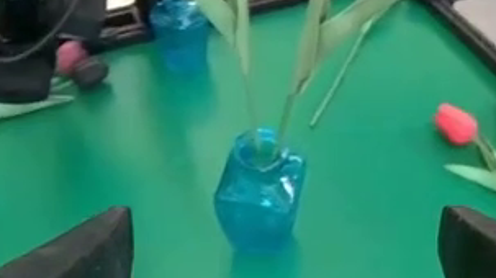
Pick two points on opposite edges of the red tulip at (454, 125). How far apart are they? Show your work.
Actual size ≈ 4.7 cm
Opposite edges: (436, 116), (477, 137)
Size in pixels = √((477 - 436)² + (137 - 116)²) = 46 px
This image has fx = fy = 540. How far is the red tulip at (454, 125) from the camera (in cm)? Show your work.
Distance = focal length · actual size / size in pixels = 540 · 4.7 / 46 = 55.2 cm
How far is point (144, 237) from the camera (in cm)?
52.5
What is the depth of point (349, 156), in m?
0.585
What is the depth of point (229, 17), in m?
0.380
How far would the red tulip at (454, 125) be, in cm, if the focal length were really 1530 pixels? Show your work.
Distance = focal length · actual size / size in pixels = 1530 · 4.7 / 46 = 156.3 cm
